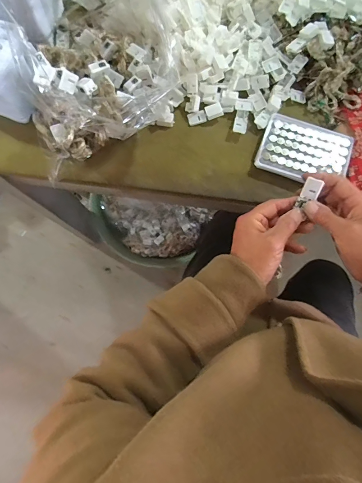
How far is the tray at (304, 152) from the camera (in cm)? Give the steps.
Edge pixels: (261, 139), (348, 168)
Physical size ≈ 13.5 cm
Size in pixels = √((348 − 261)² + (168 − 139)²) = 92 px
Focal length ≈ 320 px
Distance from the camera = focal length × physical size ÷ size in pixels = 320 × 13.5 ÷ 92 = 47.0 cm
